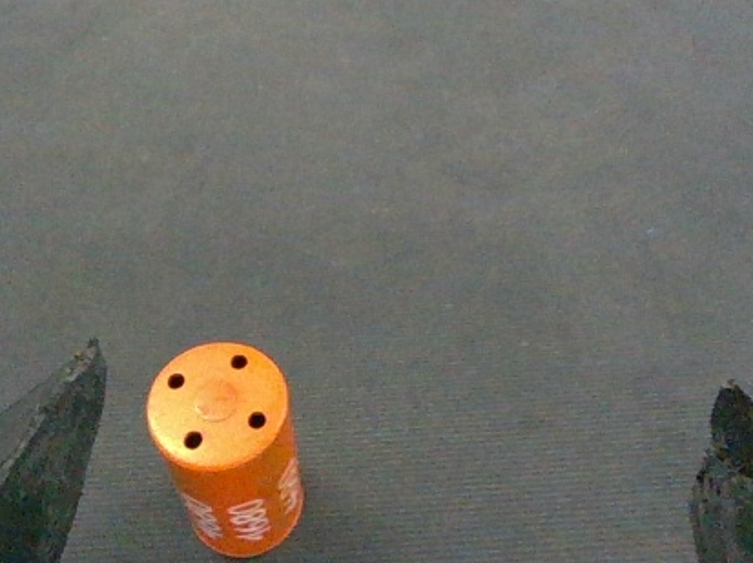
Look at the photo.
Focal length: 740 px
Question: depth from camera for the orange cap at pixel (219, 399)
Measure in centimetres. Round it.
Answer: 23 centimetres.

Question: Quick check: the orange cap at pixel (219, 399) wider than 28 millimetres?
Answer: Yep.

